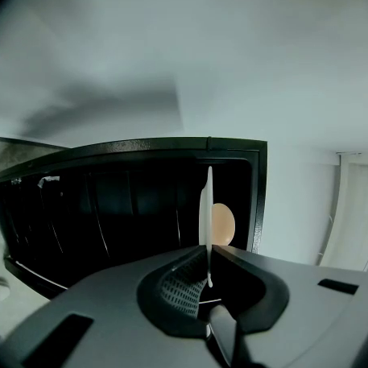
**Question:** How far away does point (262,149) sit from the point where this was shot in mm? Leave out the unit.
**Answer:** 179

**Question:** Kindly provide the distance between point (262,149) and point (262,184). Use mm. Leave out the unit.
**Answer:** 62

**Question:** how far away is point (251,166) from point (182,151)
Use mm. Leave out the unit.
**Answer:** 117

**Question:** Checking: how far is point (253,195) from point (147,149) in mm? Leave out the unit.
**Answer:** 193

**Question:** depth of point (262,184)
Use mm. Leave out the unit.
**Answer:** 187

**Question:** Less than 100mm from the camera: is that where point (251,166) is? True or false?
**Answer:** False.

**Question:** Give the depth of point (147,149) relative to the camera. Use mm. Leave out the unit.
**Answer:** 185

